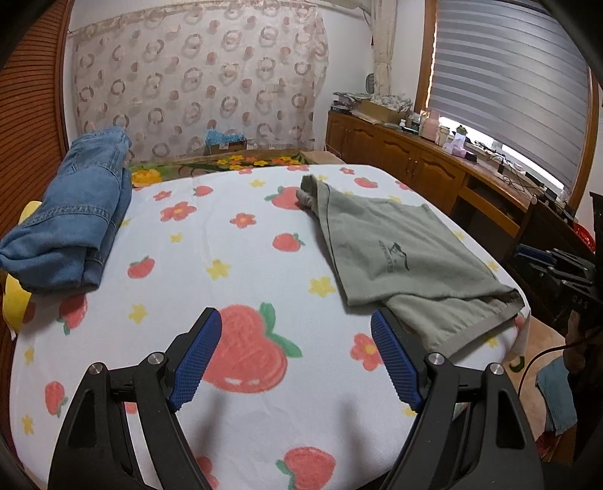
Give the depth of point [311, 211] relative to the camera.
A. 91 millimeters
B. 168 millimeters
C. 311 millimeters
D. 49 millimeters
C.
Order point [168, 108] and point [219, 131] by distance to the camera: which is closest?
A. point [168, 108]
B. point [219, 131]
A.
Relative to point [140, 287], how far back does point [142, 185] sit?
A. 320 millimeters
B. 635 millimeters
B.
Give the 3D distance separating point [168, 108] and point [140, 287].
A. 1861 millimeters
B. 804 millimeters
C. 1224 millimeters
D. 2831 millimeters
A.
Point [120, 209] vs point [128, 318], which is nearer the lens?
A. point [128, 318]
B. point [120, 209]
A.
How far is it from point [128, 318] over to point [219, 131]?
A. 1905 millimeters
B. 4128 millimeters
A.
